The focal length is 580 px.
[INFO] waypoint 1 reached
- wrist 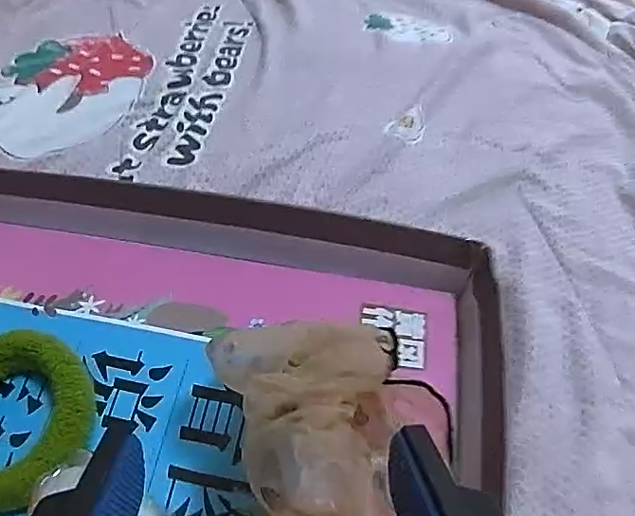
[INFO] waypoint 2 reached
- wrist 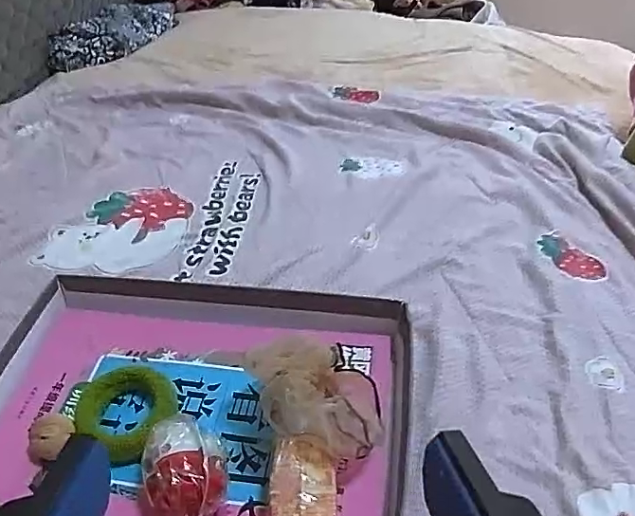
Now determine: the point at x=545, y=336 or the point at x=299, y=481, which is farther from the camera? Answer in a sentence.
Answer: Given the point at x=545, y=336 and the point at x=299, y=481, the farther one from the lens is the point at x=545, y=336.
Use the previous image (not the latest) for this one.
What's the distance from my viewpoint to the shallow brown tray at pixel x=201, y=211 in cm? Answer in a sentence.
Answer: In camera coordinates, the shallow brown tray at pixel x=201, y=211 has a depth of 27.9 cm.
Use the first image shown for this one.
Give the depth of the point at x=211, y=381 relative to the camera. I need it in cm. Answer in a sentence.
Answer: Relative to the camera, the point at x=211, y=381 sits at a depth of 23.9 cm.
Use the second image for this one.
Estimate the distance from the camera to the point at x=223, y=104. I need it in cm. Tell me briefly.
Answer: The camera depth at the point at x=223, y=104 is 85.7 cm.
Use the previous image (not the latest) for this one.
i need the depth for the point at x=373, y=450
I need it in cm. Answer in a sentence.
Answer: The distance from the camera to the point at x=373, y=450 is 17.2 cm.
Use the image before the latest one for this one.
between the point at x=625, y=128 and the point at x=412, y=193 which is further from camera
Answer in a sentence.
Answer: For the point at x=625, y=128 versus the point at x=412, y=193, the deeper object is the point at x=625, y=128.
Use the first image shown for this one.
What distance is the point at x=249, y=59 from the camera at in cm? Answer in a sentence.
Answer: The camera sees the point at x=249, y=59 at a depth of 41.4 cm.
